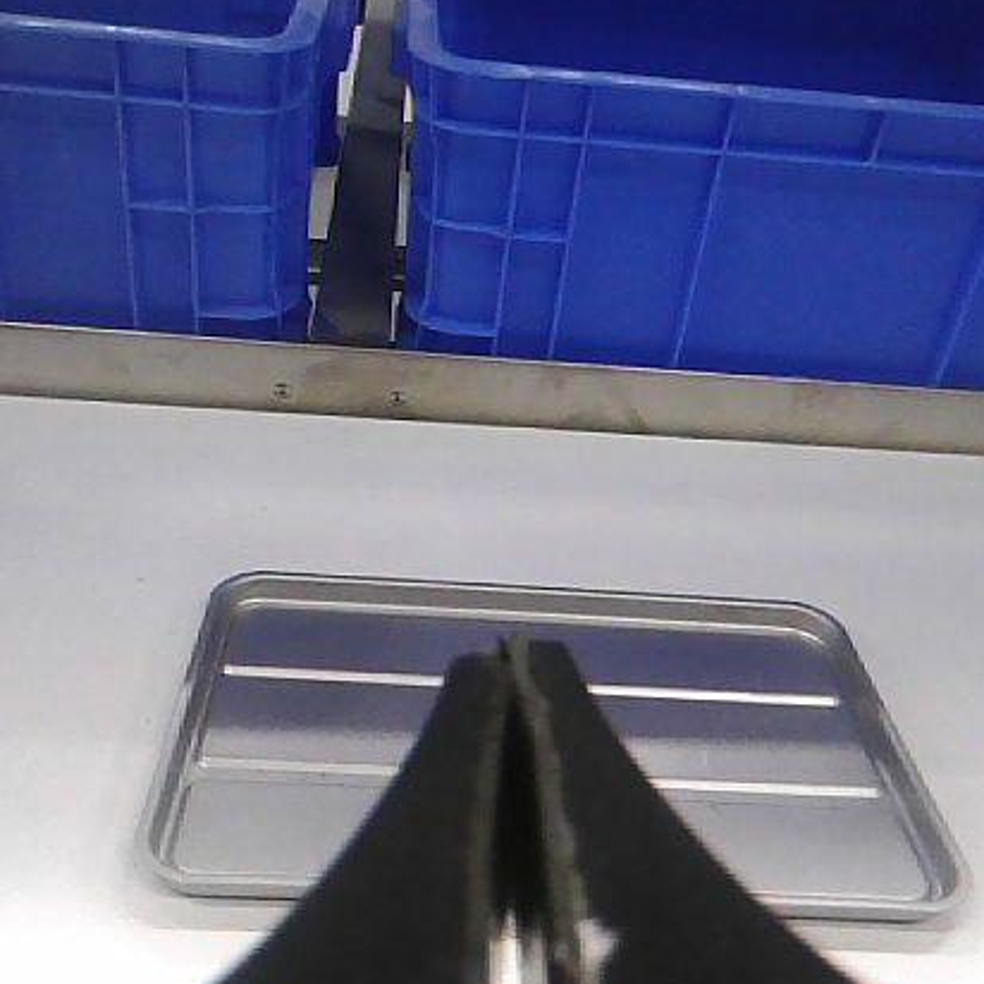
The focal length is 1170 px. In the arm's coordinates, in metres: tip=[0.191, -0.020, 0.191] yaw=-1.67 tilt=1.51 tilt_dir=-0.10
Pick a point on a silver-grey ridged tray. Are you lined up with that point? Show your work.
Silver-grey ridged tray: pixel (261, 829)
Spot straight below the gripper: below the image
Gap right in the image: about -0.059 m
Gap up in the image: about 0.170 m
Image right, in the arm's axes = (cos(yaw), sin(yaw)) = (cos(-1.67), sin(-1.67)) = (-0.099, -0.995)
Image up, in the arm's axes = (-sin(yaw), cos(yaw)) = (0.995, -0.099)
Move = gap right * image right + gap up * image up = -0.059 * (-0.099, -0.995) + 0.170 * (0.995, -0.099) = (0.175, 0.042) m
Goal = tip + move = (0.191, -0.020) + (0.175, 0.042) = (0.366, 0.022) m
Length of the move = sqrt(0.175^2 + 0.042^2) = 0.180 m
Lined up (within 0.02 m)? 0.180 >= 0.02, so no
